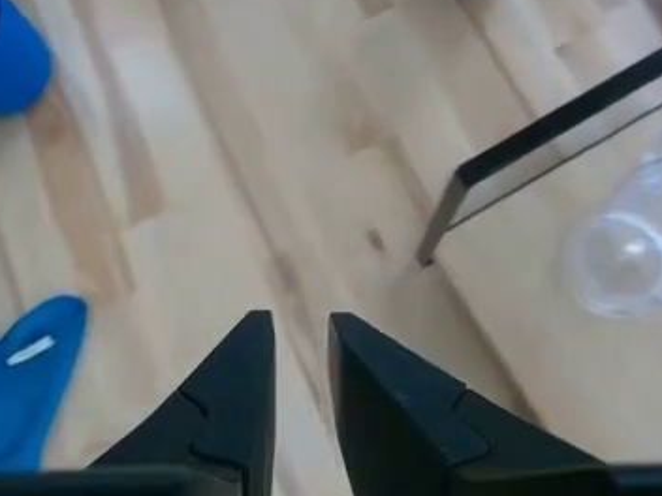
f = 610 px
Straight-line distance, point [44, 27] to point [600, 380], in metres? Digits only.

0.492

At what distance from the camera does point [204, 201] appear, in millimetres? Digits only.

455

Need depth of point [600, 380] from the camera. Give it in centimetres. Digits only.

37.7

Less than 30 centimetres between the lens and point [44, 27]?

No

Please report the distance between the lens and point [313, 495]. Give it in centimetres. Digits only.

41.0

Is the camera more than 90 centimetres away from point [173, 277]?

No

